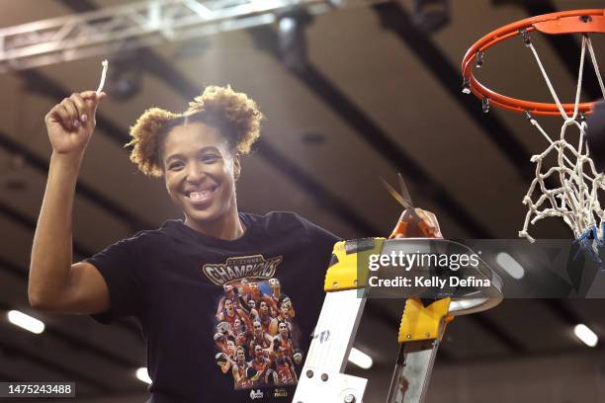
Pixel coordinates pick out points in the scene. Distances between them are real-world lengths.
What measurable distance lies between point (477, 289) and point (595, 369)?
8.81 metres

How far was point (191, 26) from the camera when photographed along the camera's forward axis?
5.34 metres

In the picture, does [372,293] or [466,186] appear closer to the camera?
[372,293]

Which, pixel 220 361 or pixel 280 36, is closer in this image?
pixel 220 361

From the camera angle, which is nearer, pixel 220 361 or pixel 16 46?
pixel 220 361

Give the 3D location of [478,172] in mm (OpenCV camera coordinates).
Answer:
(1390, -230, 7176)

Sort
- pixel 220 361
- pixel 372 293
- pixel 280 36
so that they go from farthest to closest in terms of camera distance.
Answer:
1. pixel 280 36
2. pixel 220 361
3. pixel 372 293

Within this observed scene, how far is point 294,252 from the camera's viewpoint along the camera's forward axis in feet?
7.98

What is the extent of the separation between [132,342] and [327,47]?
5.66m

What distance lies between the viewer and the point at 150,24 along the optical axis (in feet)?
17.5

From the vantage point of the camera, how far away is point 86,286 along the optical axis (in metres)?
2.15

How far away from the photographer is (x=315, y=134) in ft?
21.7

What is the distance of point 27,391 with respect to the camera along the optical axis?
463 cm

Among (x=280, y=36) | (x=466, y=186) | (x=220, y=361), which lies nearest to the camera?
(x=220, y=361)

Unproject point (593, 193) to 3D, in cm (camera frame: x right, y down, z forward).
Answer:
(79, -2, 246)

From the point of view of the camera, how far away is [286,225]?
8.26 ft

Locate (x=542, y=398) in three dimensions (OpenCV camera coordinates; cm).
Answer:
(266, 219, 1012)

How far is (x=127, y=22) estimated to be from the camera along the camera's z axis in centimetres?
548

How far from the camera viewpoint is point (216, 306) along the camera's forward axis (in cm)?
233

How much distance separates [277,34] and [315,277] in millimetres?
3433

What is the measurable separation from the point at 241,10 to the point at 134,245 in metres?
3.13

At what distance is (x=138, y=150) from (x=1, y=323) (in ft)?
25.9

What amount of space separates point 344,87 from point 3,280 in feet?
14.9
